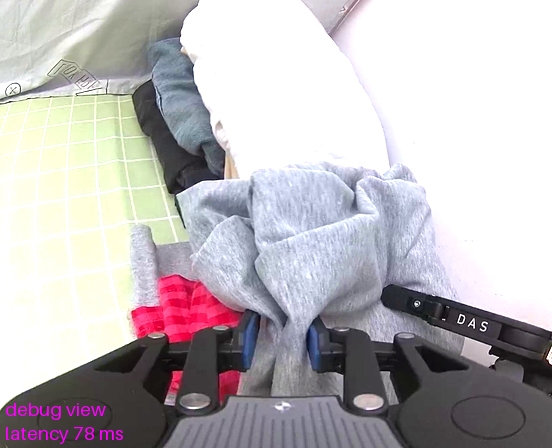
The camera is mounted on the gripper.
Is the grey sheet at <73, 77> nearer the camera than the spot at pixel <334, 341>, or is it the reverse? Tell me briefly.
The spot at pixel <334, 341> is closest.
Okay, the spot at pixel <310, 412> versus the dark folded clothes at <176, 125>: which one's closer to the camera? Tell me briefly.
Should be the spot at pixel <310, 412>.
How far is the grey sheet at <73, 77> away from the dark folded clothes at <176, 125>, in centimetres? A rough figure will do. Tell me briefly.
About 25 centimetres apart.
